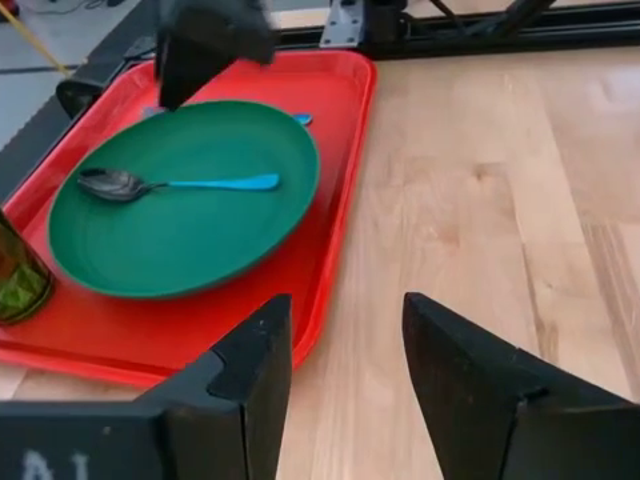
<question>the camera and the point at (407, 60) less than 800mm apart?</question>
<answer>Yep.</answer>
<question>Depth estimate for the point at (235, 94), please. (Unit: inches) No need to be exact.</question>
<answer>22in.</answer>
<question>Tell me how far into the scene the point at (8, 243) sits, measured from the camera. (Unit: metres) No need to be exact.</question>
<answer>0.33m.</answer>
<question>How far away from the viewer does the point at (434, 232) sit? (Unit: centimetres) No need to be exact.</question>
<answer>36cm.</answer>
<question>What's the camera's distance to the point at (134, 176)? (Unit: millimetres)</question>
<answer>437mm.</answer>
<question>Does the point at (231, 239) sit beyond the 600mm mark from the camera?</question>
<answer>Nope.</answer>
